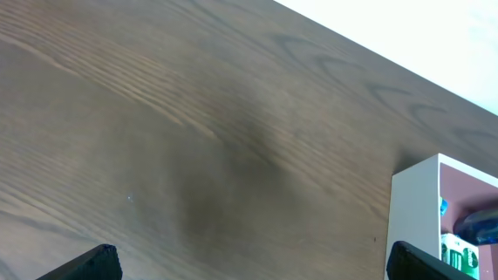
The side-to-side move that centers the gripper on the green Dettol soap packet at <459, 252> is 30.0 cm to the right.
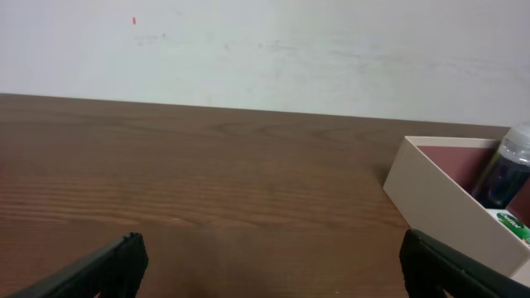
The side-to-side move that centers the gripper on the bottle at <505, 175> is 31.3 cm to the right.
